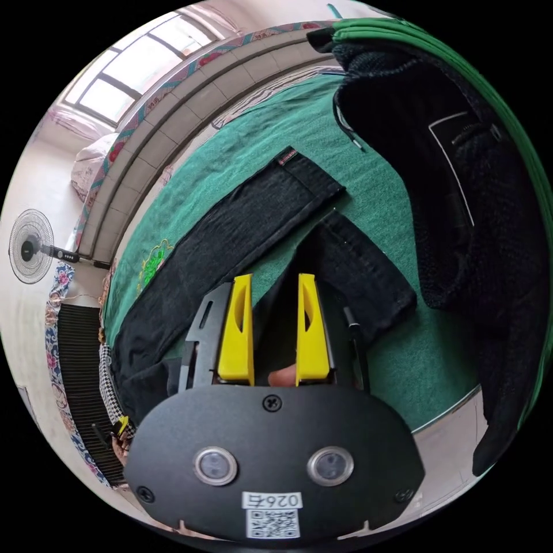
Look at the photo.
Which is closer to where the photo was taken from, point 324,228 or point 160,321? Point 324,228
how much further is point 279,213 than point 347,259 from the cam Approx. 5.4 centimeters
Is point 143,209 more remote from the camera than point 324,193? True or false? True
